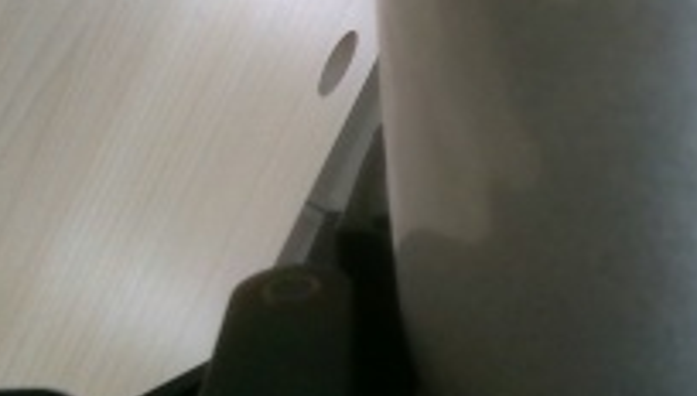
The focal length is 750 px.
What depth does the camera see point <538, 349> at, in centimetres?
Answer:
6.5
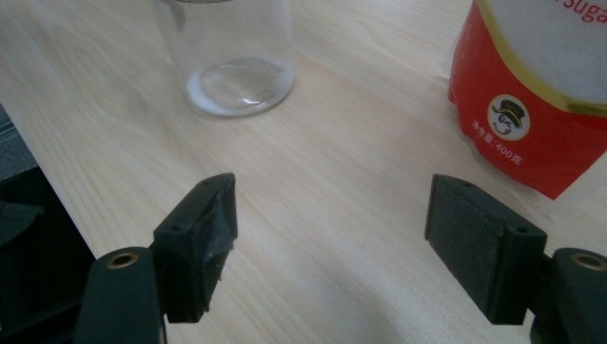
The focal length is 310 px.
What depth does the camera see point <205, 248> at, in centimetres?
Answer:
7.2
